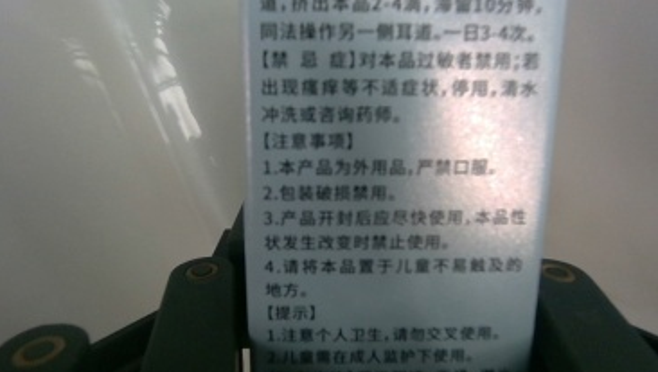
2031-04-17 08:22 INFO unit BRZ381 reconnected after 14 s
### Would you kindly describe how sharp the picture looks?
Somewhat blurry and grainy

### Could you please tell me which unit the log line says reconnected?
BRZ381

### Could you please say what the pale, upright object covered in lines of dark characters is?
It is a product box printed with Chinese instructions.

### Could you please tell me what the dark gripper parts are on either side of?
The box with printed text

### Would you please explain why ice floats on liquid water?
Ice floats because it is less dense than liquid water.

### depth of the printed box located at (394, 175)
2.4 inches

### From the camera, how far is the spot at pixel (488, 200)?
2.4 inches

